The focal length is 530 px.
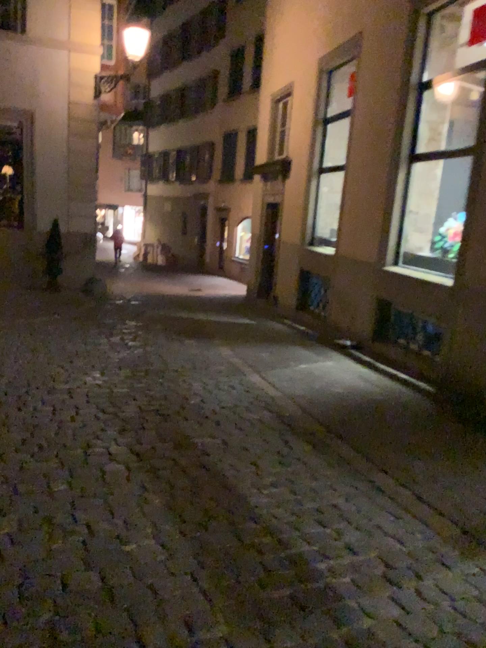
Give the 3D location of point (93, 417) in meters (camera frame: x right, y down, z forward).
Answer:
(-1.08, 0.74, 3.86)

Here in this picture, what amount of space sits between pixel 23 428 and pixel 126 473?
0.95m

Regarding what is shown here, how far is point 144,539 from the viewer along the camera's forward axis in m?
2.37

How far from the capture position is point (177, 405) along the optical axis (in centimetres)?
438

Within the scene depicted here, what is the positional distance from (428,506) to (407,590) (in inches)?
33.4

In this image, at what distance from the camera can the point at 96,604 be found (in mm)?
1926

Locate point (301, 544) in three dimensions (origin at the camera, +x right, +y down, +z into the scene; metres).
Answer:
(0.28, 1.06, 2.47)

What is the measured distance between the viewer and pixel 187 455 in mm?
3375

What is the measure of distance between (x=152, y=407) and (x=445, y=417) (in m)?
2.46

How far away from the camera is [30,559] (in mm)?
2129

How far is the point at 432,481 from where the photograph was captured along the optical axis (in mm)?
3312

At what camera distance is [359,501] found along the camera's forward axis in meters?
2.99

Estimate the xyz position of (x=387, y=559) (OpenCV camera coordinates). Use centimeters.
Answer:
(67, 111, 242)

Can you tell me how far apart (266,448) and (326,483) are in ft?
1.95

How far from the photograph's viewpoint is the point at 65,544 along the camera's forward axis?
226 centimetres

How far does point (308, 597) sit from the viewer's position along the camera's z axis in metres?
2.10

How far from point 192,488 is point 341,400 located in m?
2.28
